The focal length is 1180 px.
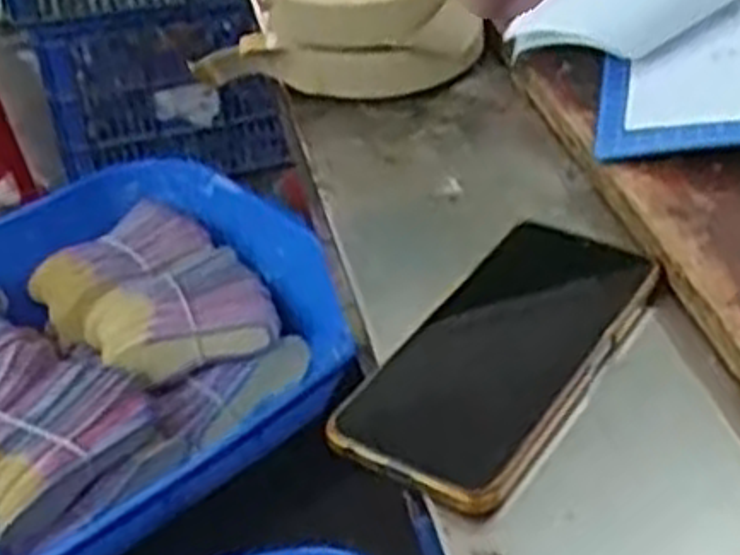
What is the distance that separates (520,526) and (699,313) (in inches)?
5.22

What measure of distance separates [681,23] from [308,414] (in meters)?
0.777

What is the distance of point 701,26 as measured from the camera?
62.6 cm

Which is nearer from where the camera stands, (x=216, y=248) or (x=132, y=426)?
(x=132, y=426)

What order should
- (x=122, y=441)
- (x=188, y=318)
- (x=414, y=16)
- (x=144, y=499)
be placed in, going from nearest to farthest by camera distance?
(x=414, y=16) < (x=144, y=499) < (x=122, y=441) < (x=188, y=318)

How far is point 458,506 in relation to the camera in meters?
0.436

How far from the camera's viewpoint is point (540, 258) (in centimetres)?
54.0

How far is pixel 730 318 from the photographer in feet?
1.587

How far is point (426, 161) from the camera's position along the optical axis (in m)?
0.620

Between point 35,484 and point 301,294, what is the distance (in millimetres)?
389

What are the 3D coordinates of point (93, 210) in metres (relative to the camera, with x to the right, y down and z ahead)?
(-0.370, -0.090, 1.579)

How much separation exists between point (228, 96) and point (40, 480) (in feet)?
2.291

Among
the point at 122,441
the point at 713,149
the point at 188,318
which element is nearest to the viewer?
the point at 713,149

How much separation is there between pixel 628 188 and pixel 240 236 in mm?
1009

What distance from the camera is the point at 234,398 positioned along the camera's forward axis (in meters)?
1.434

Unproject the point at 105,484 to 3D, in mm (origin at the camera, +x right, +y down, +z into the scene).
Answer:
(-287, 223, 1297)

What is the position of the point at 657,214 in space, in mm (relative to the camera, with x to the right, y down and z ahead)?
(132, -29, 536)

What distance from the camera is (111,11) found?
1.684m

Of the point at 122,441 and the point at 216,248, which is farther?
the point at 216,248

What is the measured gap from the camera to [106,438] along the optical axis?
1.295m

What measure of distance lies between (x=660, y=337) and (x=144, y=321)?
1.042 metres

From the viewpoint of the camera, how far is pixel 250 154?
6.159 ft

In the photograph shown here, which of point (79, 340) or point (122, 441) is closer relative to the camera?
point (122, 441)
